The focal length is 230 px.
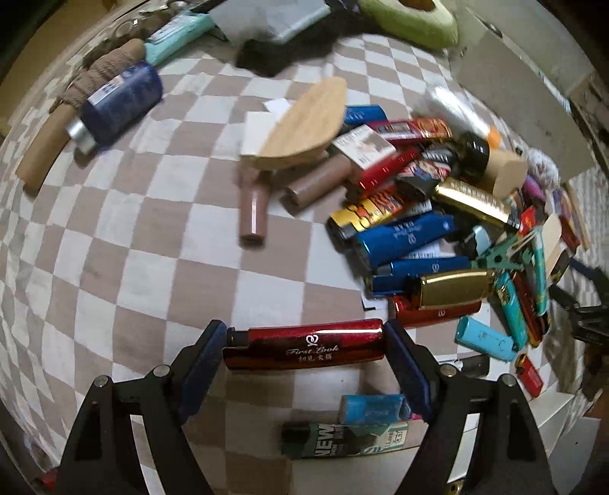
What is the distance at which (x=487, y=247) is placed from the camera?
0.451 feet

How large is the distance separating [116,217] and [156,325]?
3.17 inches

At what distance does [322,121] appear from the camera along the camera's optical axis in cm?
11.6

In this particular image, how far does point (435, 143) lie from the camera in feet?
0.491

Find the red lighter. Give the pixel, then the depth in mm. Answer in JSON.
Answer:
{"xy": [305, 345], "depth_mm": 105}

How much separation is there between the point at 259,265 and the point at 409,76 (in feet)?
0.916

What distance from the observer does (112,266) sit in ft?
0.378

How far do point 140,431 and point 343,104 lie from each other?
24.6 cm

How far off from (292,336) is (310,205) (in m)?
0.082

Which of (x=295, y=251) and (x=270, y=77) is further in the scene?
(x=270, y=77)

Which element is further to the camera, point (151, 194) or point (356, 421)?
point (151, 194)

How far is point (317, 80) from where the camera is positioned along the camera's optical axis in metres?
0.176

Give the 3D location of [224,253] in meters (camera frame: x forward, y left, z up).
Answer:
(0.132, 0.045, 0.005)

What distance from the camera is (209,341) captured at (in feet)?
0.301

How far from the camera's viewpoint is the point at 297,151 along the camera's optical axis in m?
0.110

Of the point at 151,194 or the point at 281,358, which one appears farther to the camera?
the point at 151,194

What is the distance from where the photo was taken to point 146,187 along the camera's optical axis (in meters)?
0.131

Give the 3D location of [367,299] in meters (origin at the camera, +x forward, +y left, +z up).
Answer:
(0.138, -0.040, -0.023)
